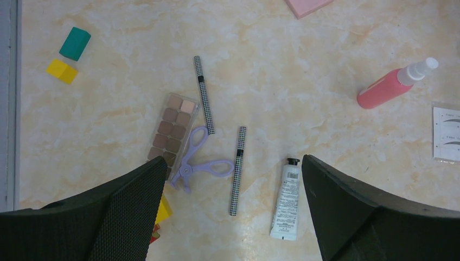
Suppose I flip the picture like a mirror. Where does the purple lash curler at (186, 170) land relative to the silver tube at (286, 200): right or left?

right

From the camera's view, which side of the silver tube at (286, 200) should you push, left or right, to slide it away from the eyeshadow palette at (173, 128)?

left

